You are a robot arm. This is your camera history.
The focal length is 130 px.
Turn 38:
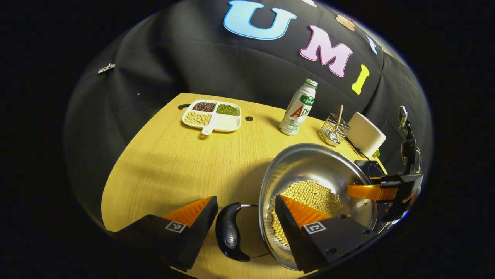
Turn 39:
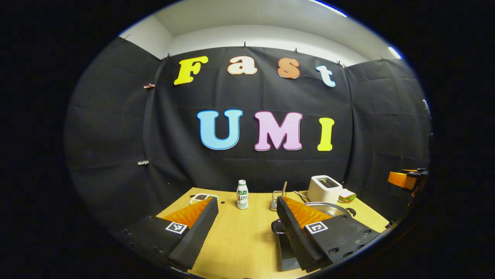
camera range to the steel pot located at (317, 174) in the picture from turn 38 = 24.0 cm
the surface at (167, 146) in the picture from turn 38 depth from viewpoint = 21.7 cm
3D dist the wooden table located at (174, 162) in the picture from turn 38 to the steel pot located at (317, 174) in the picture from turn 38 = 29.8 cm
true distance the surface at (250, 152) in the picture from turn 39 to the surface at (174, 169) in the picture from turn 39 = 61.6 cm
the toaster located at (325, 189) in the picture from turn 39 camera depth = 47.6 cm
